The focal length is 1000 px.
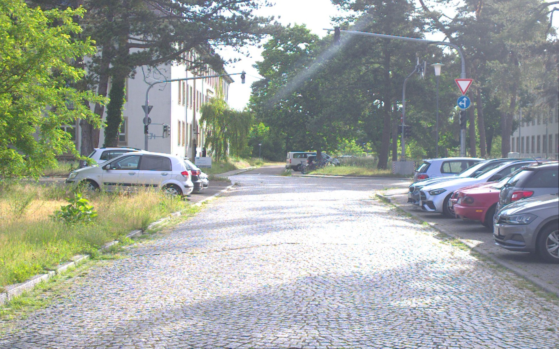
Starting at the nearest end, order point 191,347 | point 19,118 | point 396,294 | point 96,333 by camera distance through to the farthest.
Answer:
1. point 191,347
2. point 96,333
3. point 396,294
4. point 19,118

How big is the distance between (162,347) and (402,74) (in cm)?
6732

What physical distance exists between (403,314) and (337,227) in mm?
10887

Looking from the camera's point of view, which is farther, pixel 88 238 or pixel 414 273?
pixel 88 238

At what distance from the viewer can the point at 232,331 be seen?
845 centimetres

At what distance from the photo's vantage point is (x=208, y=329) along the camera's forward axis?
861 cm

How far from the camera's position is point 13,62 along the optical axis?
92.0ft

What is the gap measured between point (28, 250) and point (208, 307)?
4.18 m

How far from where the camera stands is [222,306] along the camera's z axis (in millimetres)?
9869

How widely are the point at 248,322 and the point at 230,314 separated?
0.47 m

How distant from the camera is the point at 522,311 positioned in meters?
10.1

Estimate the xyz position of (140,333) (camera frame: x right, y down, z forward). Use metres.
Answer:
(-1.18, 1.38, 8.53)

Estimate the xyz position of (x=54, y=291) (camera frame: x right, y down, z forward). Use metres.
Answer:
(-2.58, 1.39, 11.53)

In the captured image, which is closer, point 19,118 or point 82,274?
point 82,274

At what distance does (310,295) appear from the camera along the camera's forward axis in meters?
10.7

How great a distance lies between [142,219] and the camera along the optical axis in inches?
816

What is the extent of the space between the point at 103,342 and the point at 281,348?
59.6 inches

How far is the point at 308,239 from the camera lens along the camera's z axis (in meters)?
17.9

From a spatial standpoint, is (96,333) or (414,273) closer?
(96,333)

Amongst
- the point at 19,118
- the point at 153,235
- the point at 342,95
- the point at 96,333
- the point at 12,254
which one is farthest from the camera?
the point at 342,95

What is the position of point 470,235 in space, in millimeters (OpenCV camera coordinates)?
(3837, 1276, 19813)

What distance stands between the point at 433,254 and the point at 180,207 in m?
10.7

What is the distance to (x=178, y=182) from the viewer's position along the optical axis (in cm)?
2959
